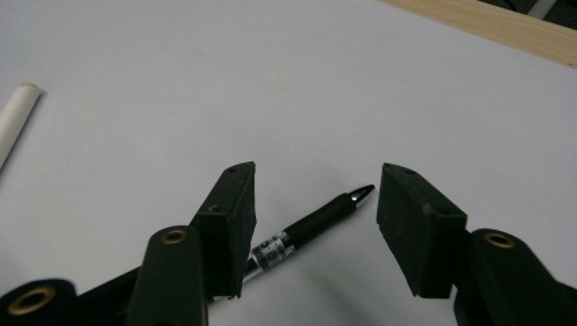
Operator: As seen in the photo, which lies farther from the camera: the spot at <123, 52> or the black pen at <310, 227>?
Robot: spot at <123, 52>
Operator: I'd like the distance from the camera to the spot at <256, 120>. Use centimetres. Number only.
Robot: 19.7
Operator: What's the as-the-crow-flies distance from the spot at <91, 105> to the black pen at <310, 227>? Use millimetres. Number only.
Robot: 181
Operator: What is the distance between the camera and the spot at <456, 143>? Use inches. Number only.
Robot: 7.1
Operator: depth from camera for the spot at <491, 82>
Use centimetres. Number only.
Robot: 20.7
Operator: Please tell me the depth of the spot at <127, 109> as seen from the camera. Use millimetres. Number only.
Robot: 207
